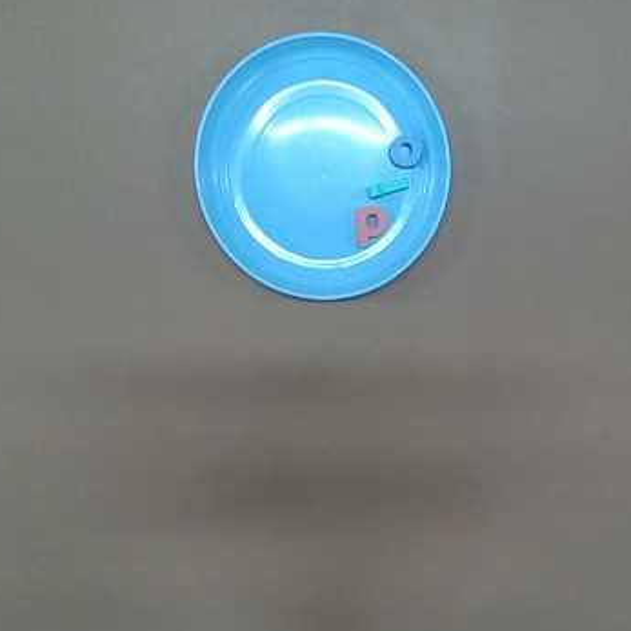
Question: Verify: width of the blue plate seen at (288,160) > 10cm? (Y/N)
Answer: Y.

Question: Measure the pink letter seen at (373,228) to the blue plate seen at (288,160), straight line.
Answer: About 8.6cm, straight-line.

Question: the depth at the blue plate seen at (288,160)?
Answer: Close to 55.9cm.

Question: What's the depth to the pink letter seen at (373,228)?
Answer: I'd say 57.4cm.

